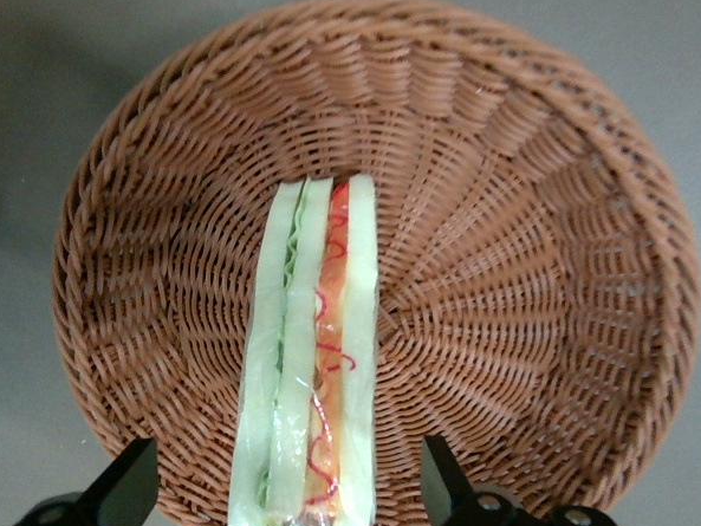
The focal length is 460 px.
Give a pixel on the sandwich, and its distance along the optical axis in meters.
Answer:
(315, 365), 0.170 meters

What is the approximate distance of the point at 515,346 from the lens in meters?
0.243

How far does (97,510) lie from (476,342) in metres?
0.188

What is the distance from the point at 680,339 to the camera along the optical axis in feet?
0.632

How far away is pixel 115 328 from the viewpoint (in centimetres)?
23.9

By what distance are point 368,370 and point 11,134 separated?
0.782 ft

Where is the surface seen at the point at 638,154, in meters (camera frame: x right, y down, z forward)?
(0.111, -0.042, 0.175)

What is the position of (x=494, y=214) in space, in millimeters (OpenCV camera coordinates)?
(71, -24, 223)

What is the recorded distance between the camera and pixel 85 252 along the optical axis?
0.214m

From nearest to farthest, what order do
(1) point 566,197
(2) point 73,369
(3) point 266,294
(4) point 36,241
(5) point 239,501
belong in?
(5) point 239,501 < (3) point 266,294 < (1) point 566,197 < (2) point 73,369 < (4) point 36,241

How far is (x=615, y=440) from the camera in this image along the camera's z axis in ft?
0.706

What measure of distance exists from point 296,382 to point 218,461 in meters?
0.137

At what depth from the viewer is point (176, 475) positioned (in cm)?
25.6

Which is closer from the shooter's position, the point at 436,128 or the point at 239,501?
the point at 239,501

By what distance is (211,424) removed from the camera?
0.895ft

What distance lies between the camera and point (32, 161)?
0.845 ft

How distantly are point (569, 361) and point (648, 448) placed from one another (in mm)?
52

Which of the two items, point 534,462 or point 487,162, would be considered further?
point 534,462
